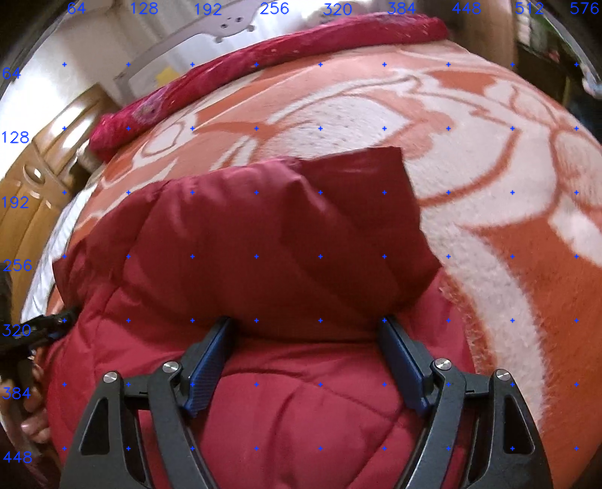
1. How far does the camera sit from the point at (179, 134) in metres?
Around 0.486m
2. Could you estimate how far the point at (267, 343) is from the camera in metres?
Around 0.112m
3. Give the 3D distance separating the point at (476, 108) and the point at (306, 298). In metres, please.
Around 0.381m
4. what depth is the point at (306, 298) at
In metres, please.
Around 0.106m
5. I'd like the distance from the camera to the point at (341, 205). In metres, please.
Around 0.100m
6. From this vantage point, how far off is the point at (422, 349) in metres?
Around 0.082m
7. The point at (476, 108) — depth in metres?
Around 0.225m
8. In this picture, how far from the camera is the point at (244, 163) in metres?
Around 0.291m
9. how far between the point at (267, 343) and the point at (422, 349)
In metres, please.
Around 0.074m
